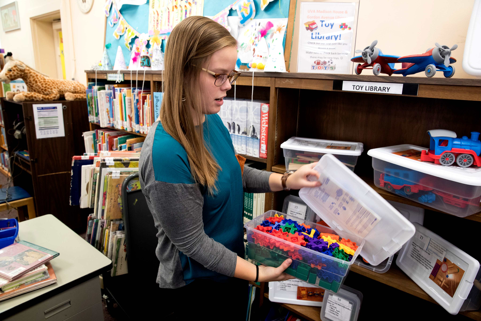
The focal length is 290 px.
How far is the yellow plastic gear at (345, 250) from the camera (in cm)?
99.0
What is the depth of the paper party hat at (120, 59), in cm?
248.0
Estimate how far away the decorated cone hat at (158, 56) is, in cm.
218.4
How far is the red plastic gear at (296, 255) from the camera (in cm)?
100.9
